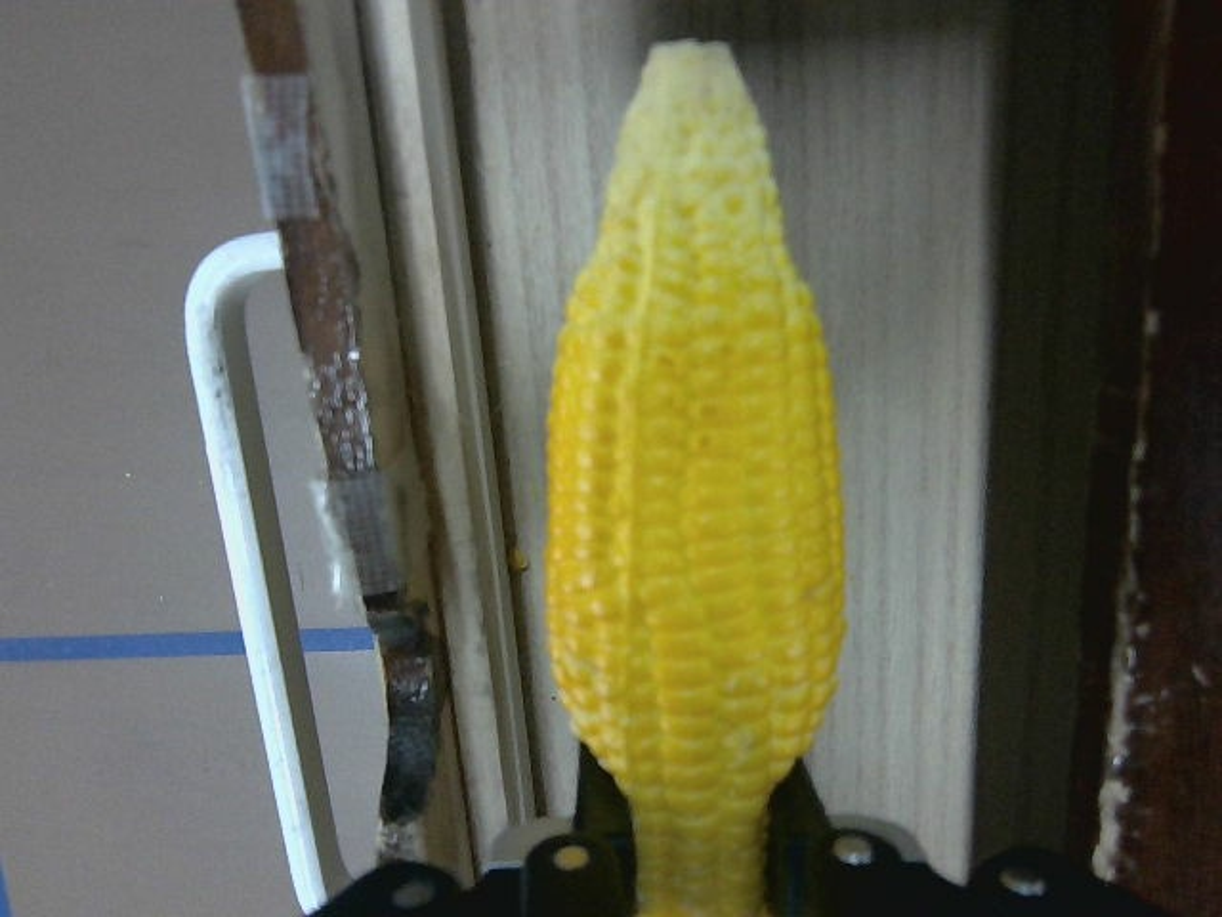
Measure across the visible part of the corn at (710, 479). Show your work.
Physical size ≈ 4.0 cm
Edge pixels: (550, 482), (837, 477)
Apparent size = √((837 − 550)² + (482 − 477)²) = 287 px
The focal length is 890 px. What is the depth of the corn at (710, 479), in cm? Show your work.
Distance from the camera = focal length × physical size ÷ apparent size = 890 × 4.0 ÷ 287 = 12.4 cm
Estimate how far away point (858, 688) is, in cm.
20.8
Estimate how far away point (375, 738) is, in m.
0.365
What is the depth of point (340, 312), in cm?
13.8
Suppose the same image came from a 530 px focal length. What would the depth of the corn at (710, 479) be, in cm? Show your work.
Distance from the camera = focal length × physical size ÷ apparent size = 530 × 4.0 ÷ 287 = 7.4 cm
